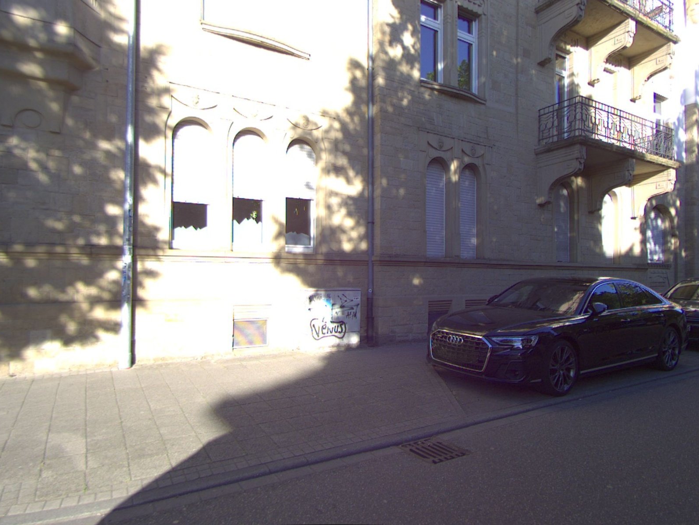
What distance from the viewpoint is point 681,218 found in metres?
16.2

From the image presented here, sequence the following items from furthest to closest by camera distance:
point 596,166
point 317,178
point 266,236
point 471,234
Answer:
1. point 596,166
2. point 471,234
3. point 317,178
4. point 266,236

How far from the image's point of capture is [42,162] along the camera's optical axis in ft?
19.3

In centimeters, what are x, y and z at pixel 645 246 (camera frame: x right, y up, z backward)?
(1042, 51, -1547)

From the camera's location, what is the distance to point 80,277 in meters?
6.13

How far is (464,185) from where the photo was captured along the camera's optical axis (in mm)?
10229

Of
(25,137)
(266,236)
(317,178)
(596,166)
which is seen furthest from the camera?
(596,166)

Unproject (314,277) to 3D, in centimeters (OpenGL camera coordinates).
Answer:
(-66, -27, -813)

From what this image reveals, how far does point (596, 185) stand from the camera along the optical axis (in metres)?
12.1

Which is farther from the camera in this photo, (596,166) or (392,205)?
(596,166)

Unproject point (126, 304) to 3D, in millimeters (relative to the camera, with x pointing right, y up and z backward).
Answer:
(-3239, -579, -6129)

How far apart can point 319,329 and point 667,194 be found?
1477 cm

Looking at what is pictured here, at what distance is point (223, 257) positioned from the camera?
7.18 metres

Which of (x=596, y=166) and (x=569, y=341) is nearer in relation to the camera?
(x=569, y=341)

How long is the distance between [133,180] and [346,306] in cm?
410

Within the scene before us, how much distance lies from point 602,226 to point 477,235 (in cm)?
566

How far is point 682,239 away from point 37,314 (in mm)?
19540

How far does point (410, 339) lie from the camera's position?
8.87 m

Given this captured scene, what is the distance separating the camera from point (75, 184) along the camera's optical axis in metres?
6.11

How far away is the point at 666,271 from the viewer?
15.8 meters

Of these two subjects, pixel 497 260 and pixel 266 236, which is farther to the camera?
pixel 497 260

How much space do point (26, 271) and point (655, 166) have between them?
14979 millimetres

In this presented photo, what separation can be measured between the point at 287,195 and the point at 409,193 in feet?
8.45
